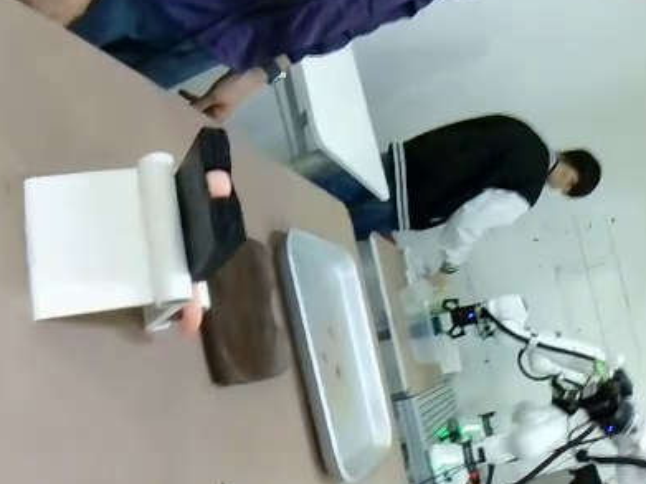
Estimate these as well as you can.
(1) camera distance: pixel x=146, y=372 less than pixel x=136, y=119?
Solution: Yes
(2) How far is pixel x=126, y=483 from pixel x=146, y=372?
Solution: 9.8cm
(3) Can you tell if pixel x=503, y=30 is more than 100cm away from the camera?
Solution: Yes
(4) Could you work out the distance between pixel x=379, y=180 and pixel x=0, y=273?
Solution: 137.6cm
